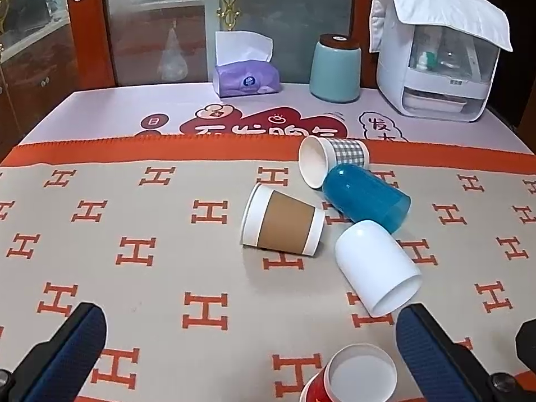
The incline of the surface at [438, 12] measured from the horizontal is 50°.
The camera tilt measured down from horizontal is 41°.
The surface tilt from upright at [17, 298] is 90°.
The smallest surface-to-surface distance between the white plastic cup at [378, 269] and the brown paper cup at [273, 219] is 19 mm.
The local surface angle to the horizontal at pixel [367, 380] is 2°.
